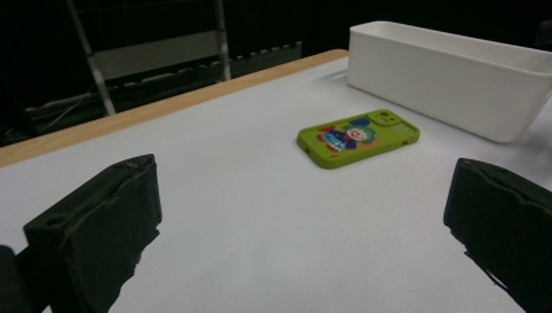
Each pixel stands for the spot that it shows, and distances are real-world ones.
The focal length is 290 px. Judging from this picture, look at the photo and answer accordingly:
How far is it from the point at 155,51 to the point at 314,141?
157.9cm

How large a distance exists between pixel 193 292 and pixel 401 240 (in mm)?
176

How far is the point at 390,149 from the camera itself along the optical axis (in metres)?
0.354

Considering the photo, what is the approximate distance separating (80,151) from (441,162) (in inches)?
17.15

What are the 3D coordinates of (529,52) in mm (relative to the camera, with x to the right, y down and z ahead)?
(327, -134, 373)

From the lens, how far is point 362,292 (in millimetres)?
212

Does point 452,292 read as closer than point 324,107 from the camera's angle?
Yes

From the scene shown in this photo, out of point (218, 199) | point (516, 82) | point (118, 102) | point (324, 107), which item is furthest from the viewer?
point (118, 102)

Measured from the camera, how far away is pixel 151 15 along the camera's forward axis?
177.0cm

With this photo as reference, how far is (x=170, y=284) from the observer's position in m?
0.216

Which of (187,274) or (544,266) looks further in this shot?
(187,274)

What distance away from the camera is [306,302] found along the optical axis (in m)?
0.206

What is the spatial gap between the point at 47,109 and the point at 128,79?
1.712 ft

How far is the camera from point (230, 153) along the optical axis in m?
0.352

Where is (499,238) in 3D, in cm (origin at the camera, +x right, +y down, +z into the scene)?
(5.5, 2.0, 7.2)

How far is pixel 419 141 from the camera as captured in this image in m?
0.375

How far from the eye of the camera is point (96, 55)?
1.465 metres

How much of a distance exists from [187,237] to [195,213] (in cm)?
2.8

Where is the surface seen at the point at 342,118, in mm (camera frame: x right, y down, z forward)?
(97, -55, 422)

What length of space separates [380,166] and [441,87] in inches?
6.17

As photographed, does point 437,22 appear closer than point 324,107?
No

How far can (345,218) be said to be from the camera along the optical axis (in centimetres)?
27.0

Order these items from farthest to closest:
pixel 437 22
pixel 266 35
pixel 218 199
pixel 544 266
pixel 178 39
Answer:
pixel 266 35 → pixel 178 39 → pixel 437 22 → pixel 218 199 → pixel 544 266
